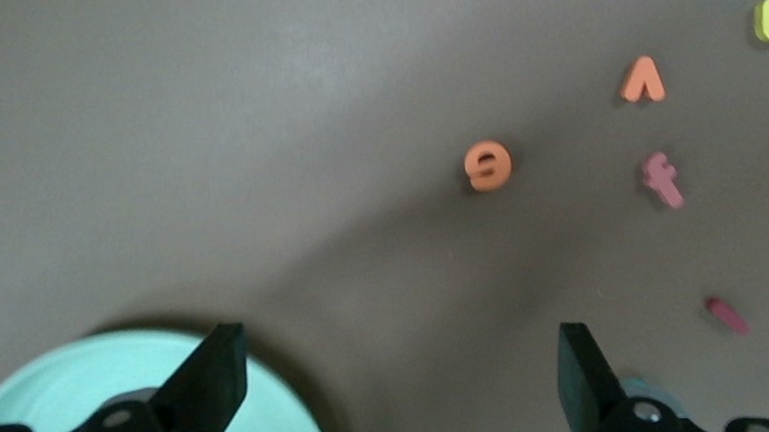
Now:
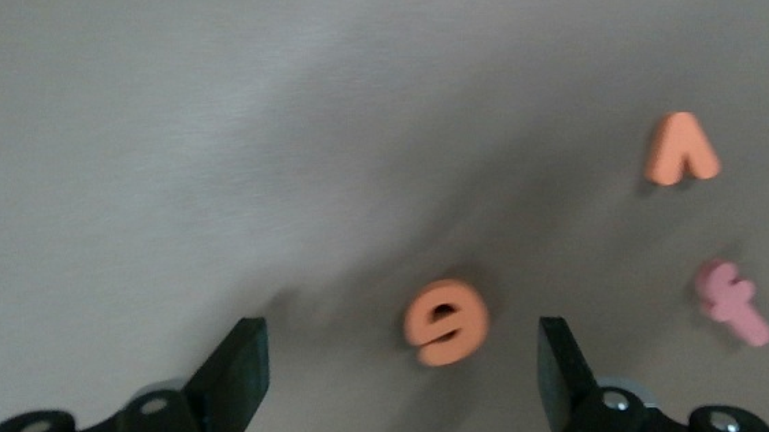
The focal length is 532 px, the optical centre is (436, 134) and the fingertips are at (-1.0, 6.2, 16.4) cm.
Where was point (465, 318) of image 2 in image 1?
[497, 164]
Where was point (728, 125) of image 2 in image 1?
[675, 69]
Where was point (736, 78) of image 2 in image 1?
[685, 41]
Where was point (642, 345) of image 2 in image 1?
[602, 198]
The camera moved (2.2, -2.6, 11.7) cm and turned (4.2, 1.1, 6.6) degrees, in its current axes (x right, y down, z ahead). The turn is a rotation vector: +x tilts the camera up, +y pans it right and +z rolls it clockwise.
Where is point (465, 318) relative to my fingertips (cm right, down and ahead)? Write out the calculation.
Match in image 1: (497, 164)
Lens distortion: small
With the camera's turn undone = (497, 164) rotated by (-4.2, -1.1, -6.6) degrees = (492, 196)
Parallax in y = 196 - 318 = -122 px
Pixels from centre = 196 - 134 = 62 px
Depth = (focal length × move down - pixels from centre × move ahead) / parallax = (532 × (-2.6) - 62 × 11.7) / (-122) = (-1383.2 - 725.4) / (-122) = -2108.6 / (-122) = 17.3 cm
Right of the camera = (x - centre x) × depth / focal length = (465 - 436) × 17.3 / 532 = 0.9 cm
Down from the camera = (y - centre y) × depth / focal length = (318 - 134) × 17.3 / 532 = 6.0 cm
From the fingertips = (right, down, depth) - fingertips = (0.9, 6.0, 17.3) - (-1.0, 6.2, 16.4) = (1.9, -0.2, 0.9) cm
Is that point where the fingertips would close? maybe
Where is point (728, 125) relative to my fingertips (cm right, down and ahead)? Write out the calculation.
Match in image 1: (675, 69)
Lens distortion: small
With the camera's turn undone = (675, 69) rotated by (-4.2, -1.1, -6.6) degrees = (654, 83)
Parallax in x = 654 - 728 = -74 px
Pixels from centre = 654 - 436 = 218 px
Depth = (focal length × move right - pixels from centre × move ahead) / parallax = (532 × 2.2 - 218 × 11.7) / (-74) = (1170.4 - 2550.6) / (-74) = -1380.2 / (-74) = 18.7 cm
Right of the camera = (x - centre x) × depth / focal length = (728 - 436) × 18.7 / 532 = 10.3 cm
Down from the camera = (y - centre y) × depth / focal length = (125 - 134) × 18.7 / 532 = -0.3 cm
From the fingertips = (right, down, depth) - fingertips = (10.3, -0.3, 18.7) - (-1.0, 6.2, 16.4) = (11.3, -6.5, 2.3) cm
Is that point where the fingertips would close? no
